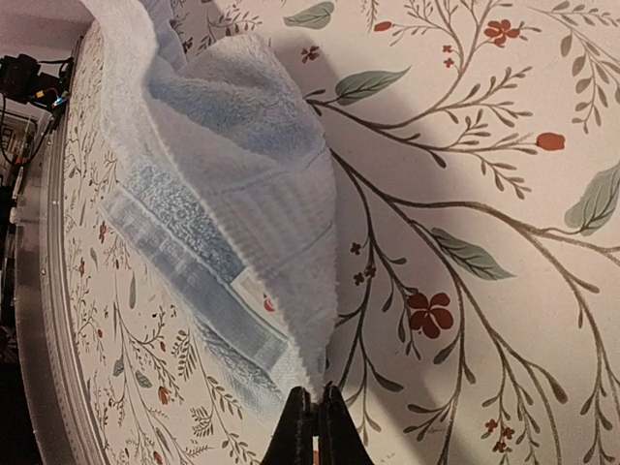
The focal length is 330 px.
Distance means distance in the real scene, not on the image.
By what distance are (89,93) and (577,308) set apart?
53.0 centimetres

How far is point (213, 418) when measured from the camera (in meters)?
0.14

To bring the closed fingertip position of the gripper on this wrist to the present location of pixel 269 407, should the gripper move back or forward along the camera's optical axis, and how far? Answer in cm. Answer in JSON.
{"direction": "forward", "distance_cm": 2.6}

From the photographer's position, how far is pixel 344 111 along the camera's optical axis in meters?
0.13

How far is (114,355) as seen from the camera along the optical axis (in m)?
0.21

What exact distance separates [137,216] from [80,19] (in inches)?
32.97

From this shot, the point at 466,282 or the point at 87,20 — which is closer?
the point at 466,282

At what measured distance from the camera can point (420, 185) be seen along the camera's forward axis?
0.11 metres

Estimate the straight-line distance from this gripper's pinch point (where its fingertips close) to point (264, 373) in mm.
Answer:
27

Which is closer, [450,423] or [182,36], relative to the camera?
[450,423]

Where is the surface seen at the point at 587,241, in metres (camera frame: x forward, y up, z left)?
(0.074, -0.003, -0.081)

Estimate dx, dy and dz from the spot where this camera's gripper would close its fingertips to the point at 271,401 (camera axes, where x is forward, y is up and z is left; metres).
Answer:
(0.024, -0.015, 0.017)

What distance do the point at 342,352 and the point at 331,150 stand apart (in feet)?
0.25

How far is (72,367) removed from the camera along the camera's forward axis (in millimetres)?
275

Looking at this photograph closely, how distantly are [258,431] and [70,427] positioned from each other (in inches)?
13.60

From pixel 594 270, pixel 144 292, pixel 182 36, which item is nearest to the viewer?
pixel 594 270

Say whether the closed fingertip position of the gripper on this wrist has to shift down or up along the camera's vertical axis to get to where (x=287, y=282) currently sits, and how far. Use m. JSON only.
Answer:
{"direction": "up", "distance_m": 0.039}

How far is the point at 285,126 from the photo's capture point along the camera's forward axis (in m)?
0.12

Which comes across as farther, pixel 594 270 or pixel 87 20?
pixel 87 20

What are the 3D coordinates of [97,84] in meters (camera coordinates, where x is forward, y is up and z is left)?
(0.346, 0.194, 0.285)

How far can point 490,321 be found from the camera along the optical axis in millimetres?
88

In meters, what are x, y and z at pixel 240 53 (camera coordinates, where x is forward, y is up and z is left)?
(0.130, 0.079, 0.032)

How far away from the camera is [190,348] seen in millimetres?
160

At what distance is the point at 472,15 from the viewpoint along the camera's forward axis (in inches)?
3.95

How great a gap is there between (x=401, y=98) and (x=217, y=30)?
0.15 m

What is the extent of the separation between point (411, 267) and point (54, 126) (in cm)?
66.9

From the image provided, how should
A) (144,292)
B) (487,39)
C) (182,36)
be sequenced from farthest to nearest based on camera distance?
(182,36) > (144,292) > (487,39)
